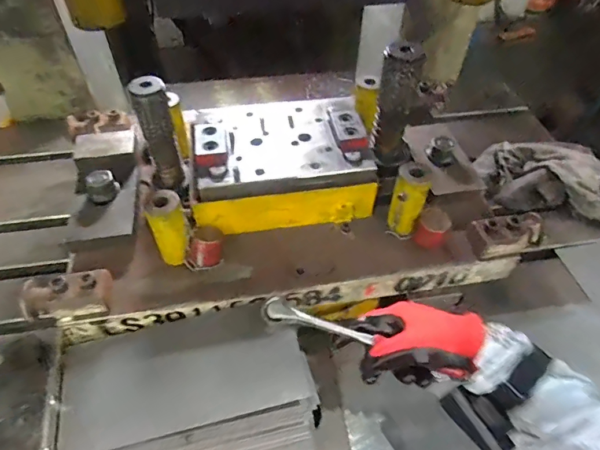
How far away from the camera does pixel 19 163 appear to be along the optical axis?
92.2 centimetres

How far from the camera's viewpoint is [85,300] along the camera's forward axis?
0.483 metres

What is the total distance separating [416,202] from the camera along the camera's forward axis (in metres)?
0.535

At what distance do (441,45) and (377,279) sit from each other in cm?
70.3

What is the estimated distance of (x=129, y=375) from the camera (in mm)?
477

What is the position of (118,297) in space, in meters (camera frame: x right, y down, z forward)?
(-0.224, 0.089, 0.537)

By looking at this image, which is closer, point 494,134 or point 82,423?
point 82,423

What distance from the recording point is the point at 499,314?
653mm

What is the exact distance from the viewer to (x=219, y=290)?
529mm

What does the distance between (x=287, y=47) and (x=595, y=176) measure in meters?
1.249

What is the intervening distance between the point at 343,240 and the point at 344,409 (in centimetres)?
21.8

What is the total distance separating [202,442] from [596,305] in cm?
61.2

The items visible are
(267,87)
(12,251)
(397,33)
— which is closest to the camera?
(12,251)

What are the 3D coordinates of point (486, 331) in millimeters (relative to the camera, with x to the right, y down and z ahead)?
(173, 99, 403)

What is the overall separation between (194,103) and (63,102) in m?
0.513

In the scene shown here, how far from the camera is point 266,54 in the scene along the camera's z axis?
5.842 ft

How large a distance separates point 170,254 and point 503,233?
414mm

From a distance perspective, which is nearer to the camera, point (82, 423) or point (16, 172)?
point (82, 423)

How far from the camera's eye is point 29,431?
0.427 metres

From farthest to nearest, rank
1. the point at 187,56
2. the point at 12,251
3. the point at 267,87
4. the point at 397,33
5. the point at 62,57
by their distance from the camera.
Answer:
the point at 187,56
the point at 267,87
the point at 397,33
the point at 62,57
the point at 12,251

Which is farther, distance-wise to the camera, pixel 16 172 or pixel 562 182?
pixel 16 172

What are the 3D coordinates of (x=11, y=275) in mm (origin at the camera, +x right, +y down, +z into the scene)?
(-468, 82, 708)

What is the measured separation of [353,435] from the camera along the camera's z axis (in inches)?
21.43
